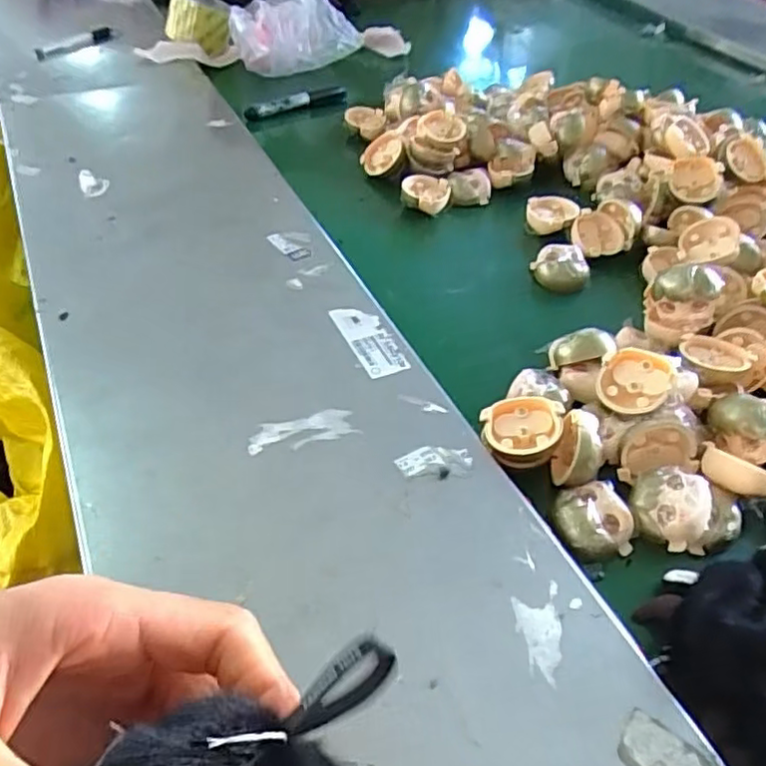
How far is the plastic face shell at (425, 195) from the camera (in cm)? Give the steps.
Opposite edges: (400, 195), (451, 195)
Actual size ≈ 5.1 cm
Size in the image = 451 - 400 = 51 px
Focal length ≈ 640 px
Distance = focal length × actual size / size in the image = 640 × 5.1 / 51 = 64.0 cm
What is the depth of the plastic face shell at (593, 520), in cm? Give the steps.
Opposite edges: (553, 520), (634, 520)
Actual size ≈ 5.0 cm
Size in the image = 634 - 553 = 81 px
Distance = focal length × actual size / size in the image = 640 × 5.0 / 81 = 39.5 cm
